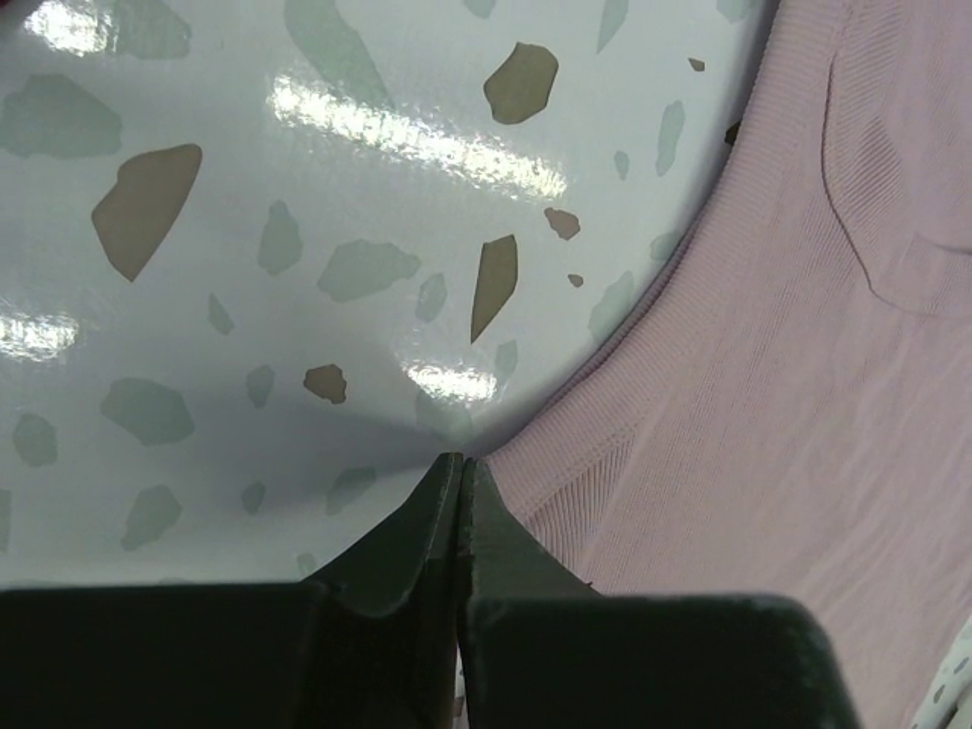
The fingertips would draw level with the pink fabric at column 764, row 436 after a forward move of 4.1 cm.
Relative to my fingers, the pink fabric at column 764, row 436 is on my right.
